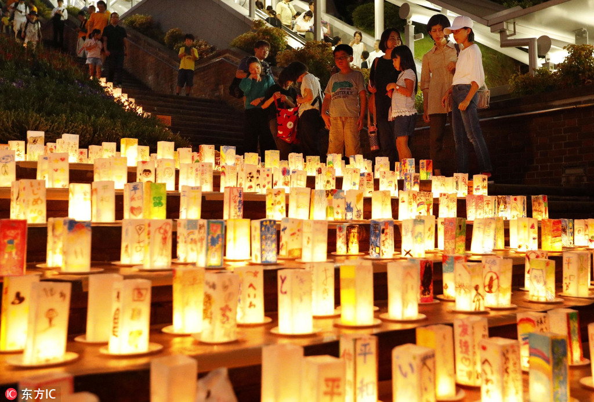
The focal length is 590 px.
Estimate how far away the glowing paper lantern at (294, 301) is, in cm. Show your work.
Edges: (294, 268), (295, 335)
Actual span ≈ 22.6 cm
Span in pixels = √((295 − 294)² + (335 − 268)²) = 67 px
Distance = focal length × actual span / span in pixels = 590 × 22.6 / 67 = 199.0 cm
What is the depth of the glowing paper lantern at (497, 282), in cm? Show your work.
Edges: (497, 256), (497, 308)
Actual span ≈ 22.6 cm
Span in pixels = 308 − 256 = 52 px
Distance = focal length × actual span / span in pixels = 590 × 22.6 / 52 = 256.4 cm
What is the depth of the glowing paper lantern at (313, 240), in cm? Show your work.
Edges: (315, 220), (314, 261)
Actual span ≈ 19.9 cm
Span in pixels = √((315 − 314)² + (261 − 220)²) = 41 px
Distance = focal length × actual span / span in pixels = 590 × 19.9 / 41 = 286.4 cm
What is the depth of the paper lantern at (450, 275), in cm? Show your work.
Edges: (454, 254), (453, 299)
Actual span ≈ 20.9 cm
Span in pixels = √((454 − 453)² + (299 − 254)²) = 45 px
Distance = focal length × actual span / span in pixels = 590 × 20.9 / 45 = 274.0 cm
